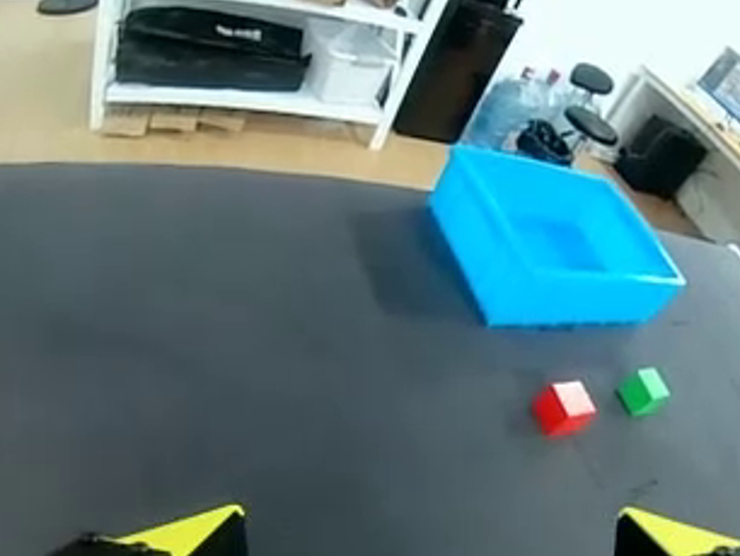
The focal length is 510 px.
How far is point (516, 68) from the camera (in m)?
2.214
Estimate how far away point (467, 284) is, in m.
0.441
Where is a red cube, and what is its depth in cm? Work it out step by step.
Location: (564, 404)
Endpoints: (537, 420), (589, 394)
Span in the image = sqrt((589 - 537)^2 + (420 - 394)^2) = 58 px
True span ≈ 4.3 cm
Distance from the camera = focal length * true span / span in the image = 510 * 4.3 / 58 = 37.8 cm
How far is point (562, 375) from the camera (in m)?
0.413
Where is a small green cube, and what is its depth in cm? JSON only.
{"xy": [644, 392], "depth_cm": 41.0}
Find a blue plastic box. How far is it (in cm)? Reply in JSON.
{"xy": [555, 247], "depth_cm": 53.7}
